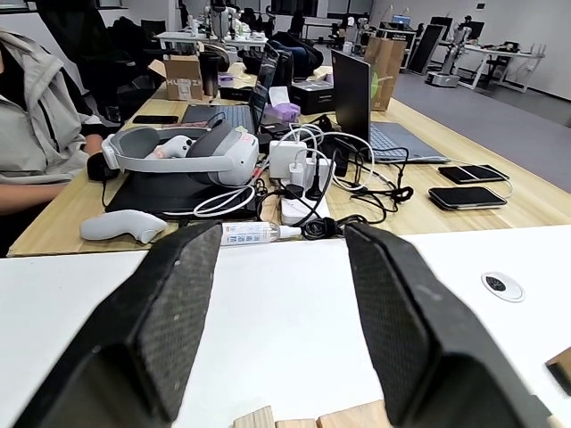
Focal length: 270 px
camera-nearest of point (x=528, y=396) and point (x=95, y=205):
point (x=528, y=396)
farther from camera (point (x=273, y=239) vs point (x=410, y=119)):
point (x=410, y=119)
closer to camera (point (x=381, y=275) vs point (x=324, y=192)):
point (x=381, y=275)
point (x=473, y=224) distance to camera:
54.6cm
d(point (x=410, y=119), point (x=95, y=205)):
112.8cm
Euclidean distance point (x=381, y=275) to point (x=273, y=239):
38.2cm
